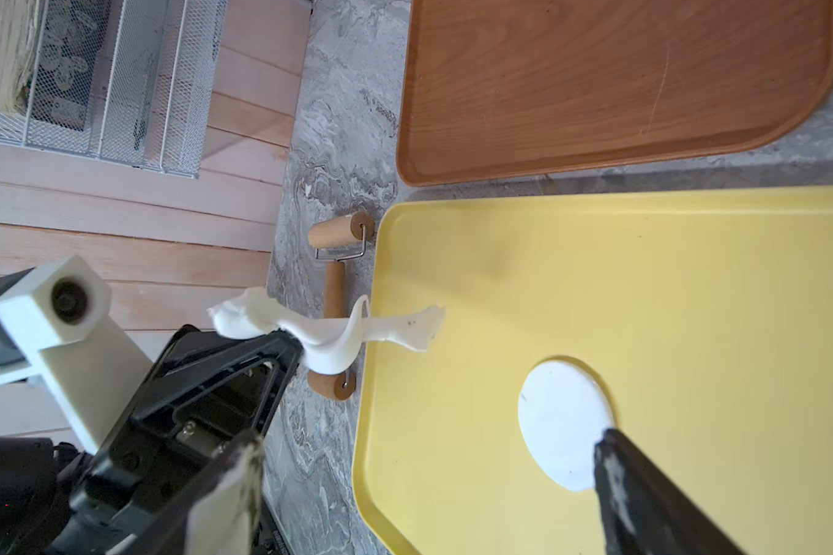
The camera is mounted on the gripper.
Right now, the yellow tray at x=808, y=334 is 17.3 centimetres from the gripper tips.
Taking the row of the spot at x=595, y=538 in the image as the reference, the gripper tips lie above it.
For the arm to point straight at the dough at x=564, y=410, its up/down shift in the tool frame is 11.8 centimetres down.
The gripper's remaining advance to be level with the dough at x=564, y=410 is 11.2 centimetres.
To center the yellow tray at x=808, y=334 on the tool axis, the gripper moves 15.5 centimetres to the right and 2.7 centimetres down.
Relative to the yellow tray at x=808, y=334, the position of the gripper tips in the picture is lower.
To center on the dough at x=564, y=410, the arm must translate right.
